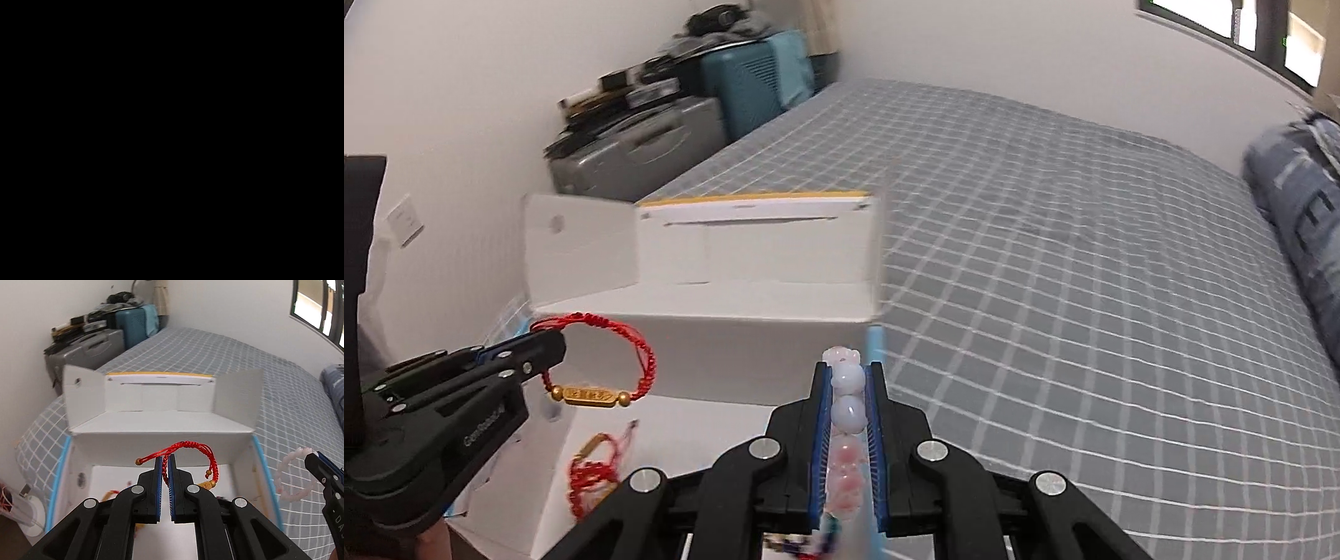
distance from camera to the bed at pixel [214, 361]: 79 centimetres
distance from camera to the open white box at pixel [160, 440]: 25 centimetres
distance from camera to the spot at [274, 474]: 32 centimetres
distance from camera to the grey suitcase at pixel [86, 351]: 60 centimetres
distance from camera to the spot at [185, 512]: 6 centimetres
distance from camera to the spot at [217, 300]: 85 centimetres
